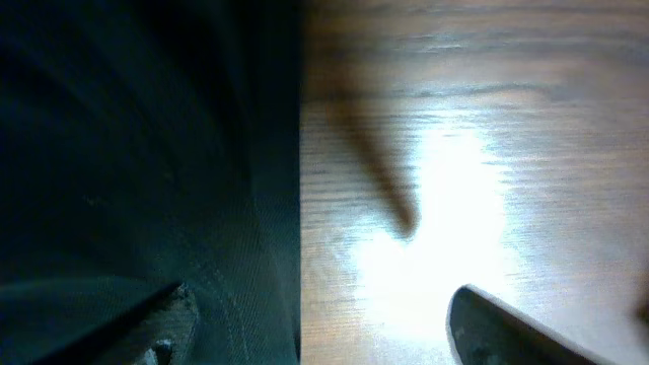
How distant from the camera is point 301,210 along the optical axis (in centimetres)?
9.9

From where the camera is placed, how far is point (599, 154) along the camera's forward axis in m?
0.10

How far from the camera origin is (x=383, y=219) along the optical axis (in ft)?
0.34

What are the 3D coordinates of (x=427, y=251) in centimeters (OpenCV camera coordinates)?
(3.7, 2.4, 11.4)

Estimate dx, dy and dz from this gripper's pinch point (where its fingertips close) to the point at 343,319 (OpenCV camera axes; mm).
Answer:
(9, 19, 32)

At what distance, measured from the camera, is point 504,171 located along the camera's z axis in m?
0.10

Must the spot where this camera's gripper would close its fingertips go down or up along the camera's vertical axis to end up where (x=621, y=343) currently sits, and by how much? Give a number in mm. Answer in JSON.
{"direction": "down", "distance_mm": 42}

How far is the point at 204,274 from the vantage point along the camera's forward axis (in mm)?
106

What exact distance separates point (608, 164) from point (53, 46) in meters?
0.15

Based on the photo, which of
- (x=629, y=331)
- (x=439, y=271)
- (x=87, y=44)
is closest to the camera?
(x=87, y=44)

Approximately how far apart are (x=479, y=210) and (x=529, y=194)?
17 millimetres

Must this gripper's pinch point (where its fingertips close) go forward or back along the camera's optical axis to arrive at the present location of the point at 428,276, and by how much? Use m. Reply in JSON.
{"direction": "forward", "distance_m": 0.025}

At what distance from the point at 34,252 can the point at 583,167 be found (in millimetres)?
168

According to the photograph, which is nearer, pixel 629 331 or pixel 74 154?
pixel 74 154

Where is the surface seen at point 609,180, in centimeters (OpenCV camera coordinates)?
(9.4, 0.0, 10.7)

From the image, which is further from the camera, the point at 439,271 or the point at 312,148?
the point at 439,271

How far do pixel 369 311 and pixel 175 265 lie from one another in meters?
0.07

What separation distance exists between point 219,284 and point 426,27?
0.317 feet

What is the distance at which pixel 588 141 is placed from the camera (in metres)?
0.10

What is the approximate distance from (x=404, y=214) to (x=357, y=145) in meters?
0.03

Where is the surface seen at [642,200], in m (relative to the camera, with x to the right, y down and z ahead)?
(0.110, 0.007, 0.112)

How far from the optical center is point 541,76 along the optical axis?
0.09m

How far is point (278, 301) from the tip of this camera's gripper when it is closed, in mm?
27

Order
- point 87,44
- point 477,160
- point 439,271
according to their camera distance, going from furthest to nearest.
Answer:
point 439,271 → point 477,160 → point 87,44

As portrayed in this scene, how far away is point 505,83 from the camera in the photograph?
0.283ft

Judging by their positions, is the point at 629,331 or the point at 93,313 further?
the point at 629,331

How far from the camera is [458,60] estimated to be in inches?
3.23
